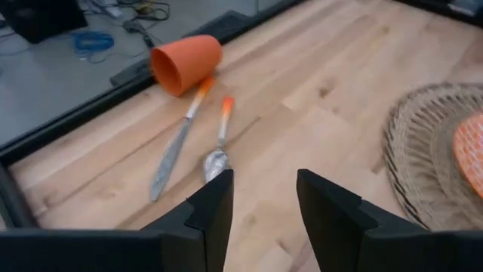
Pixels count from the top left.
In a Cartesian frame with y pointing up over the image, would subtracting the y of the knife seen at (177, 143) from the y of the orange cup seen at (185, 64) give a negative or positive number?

positive

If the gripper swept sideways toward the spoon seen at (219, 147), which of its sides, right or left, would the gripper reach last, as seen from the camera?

left

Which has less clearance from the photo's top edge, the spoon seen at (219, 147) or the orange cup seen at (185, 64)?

the orange cup

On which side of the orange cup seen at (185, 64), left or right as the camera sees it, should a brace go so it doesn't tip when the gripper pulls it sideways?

right

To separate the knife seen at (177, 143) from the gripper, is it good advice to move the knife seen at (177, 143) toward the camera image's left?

yes

